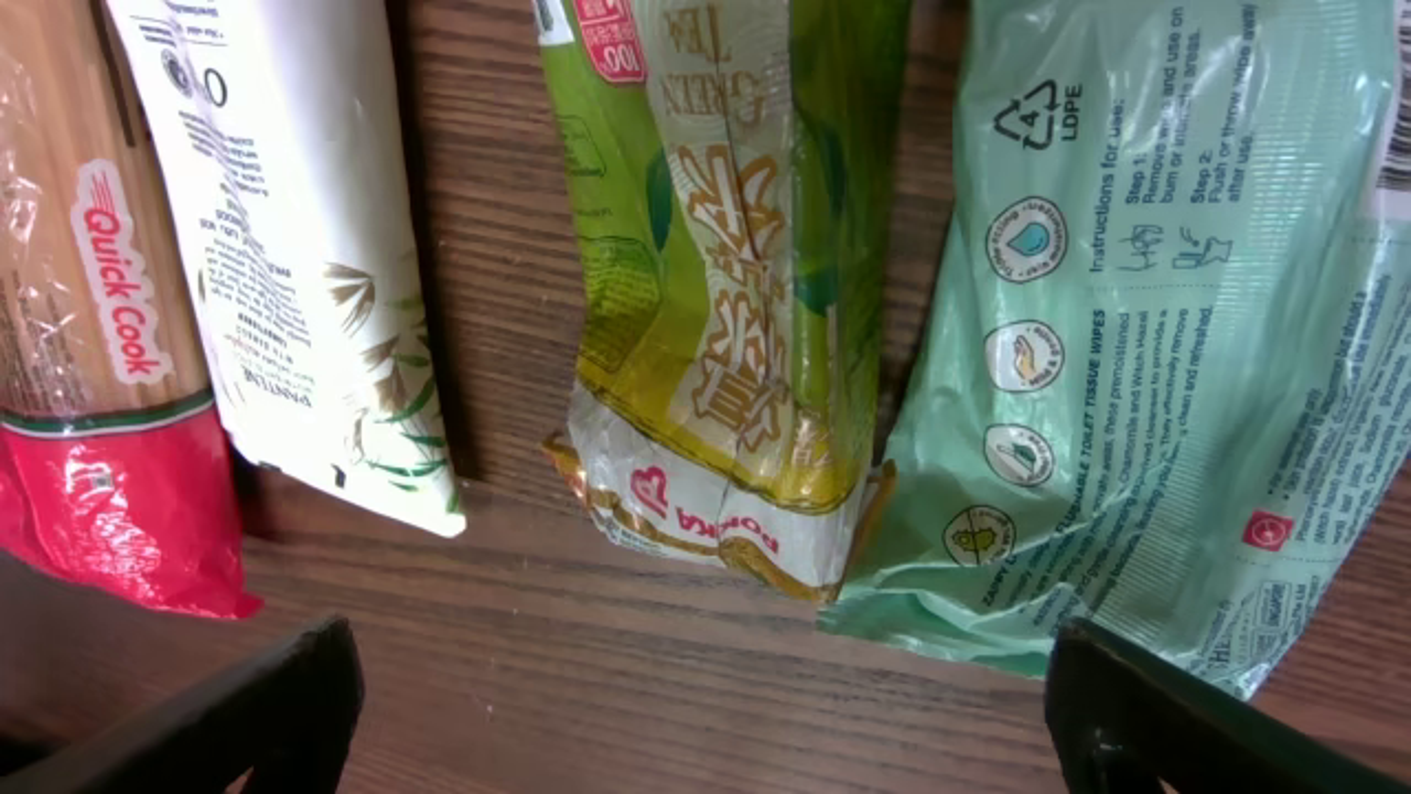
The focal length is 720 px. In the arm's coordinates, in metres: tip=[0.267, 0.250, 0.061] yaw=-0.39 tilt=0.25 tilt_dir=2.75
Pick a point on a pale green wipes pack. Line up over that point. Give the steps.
Pale green wipes pack: pixel (1125, 331)
Spot straight below the gripper: (738, 539)
Gap right in the picture ≈ 0.055 m
Gap up in the picture ≈ 0.035 m
Picture right, in the arm's axes = (cos(yaw), sin(yaw)) = (cos(-0.39), sin(-0.39)) = (0.925, -0.380)
Picture up, in the arm's axes = (-sin(yaw), cos(yaw)) = (0.380, 0.925)
Move = gap right * picture right + gap up * picture up = 0.055 * (0.925, -0.380) + 0.035 * (0.380, 0.925) = (0.064, 0.011) m
Target = tip + move = (0.267, 0.250) + (0.064, 0.011) = (0.331, 0.261) m
Distance to move = sqrt(0.064^2 + 0.011^2) = 0.065 m
Lined up to begin with (within 0.02 m)? 0.065 >= 0.02, so no
